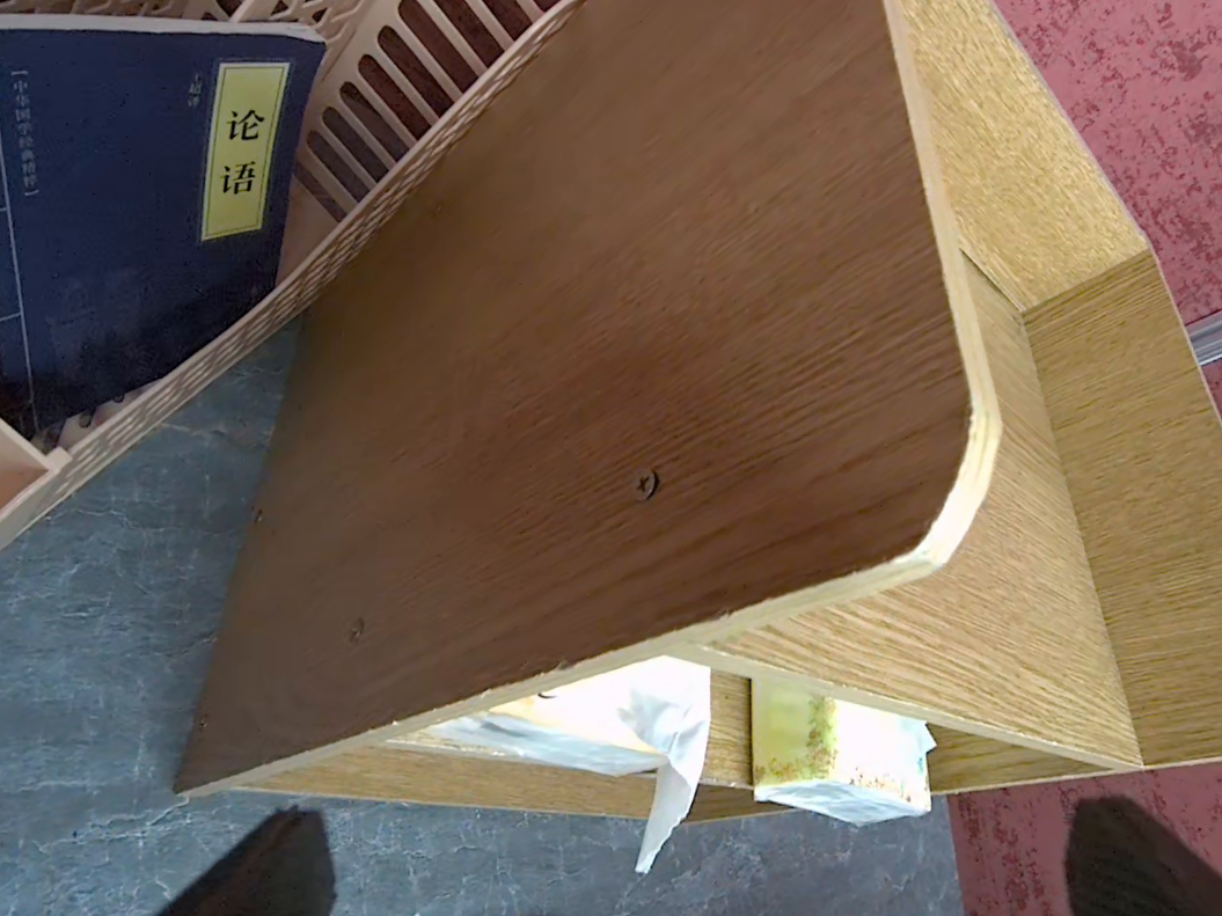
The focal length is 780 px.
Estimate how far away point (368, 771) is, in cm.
40.0
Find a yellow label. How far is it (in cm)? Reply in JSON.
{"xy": [250, 83], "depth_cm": 34.2}
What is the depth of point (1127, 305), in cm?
44.8
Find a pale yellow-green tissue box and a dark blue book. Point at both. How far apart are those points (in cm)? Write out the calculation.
Pale yellow-green tissue box: pixel (838, 755), depth ≈ 35.9 cm
Dark blue book: pixel (126, 127), depth ≈ 31.3 cm
Difference in the image plane ≈ 38.9 cm
Depth difference = 35.9 - 31.3 = 4.6 cm
Distance = √(difference in the image plane² + depth difference²) = √(38.9² + 4.6²) = 39.2 cm
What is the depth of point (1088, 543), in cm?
41.8
